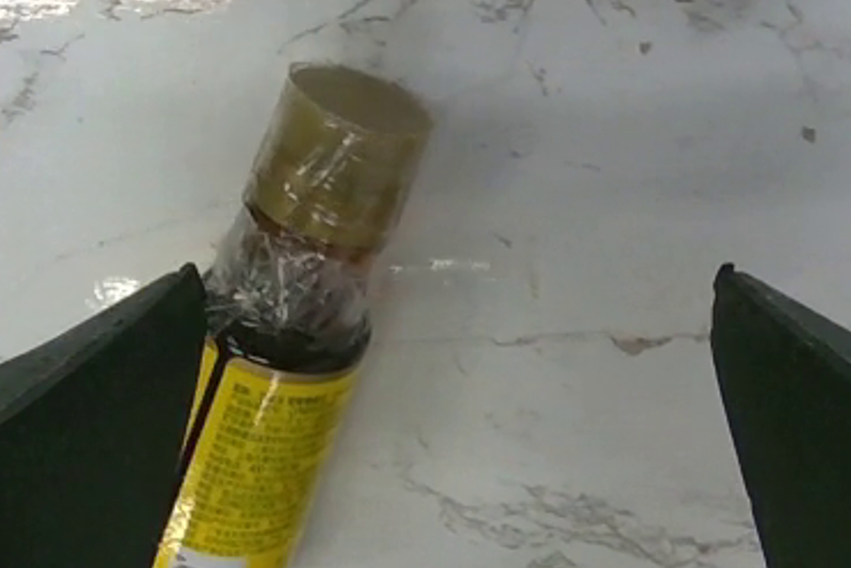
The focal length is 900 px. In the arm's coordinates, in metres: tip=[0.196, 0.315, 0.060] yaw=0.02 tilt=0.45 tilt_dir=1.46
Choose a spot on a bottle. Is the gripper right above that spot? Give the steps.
Bottle: pixel (336, 164)
Where the gripper would land: (443, 178)
Error right in the picture: about -0.020 m
Error up in the picture: about 0.016 m
Picture right, in the arm's axes = (cos(yaw), sin(yaw)) = (cos(0.02), sin(0.02)) = (1.000, 0.020)
Picture up, in the arm's axes = (-sin(yaw), cos(yaw)) = (-0.020, 1.000)
Move = error right * picture right + error up * picture up = -0.020 * (1.000, 0.020) + 0.016 * (-0.020, 1.000) = (-0.020, 0.016) m
Target = tip + move = (0.196, 0.315) + (-0.020, 0.016) = (0.176, 0.331) m
Distance to move = sqrt((-0.020)^2 + 0.016^2) = 0.026 m
Lined up (within 0.02 m)? 0.026 >= 0.02, so no
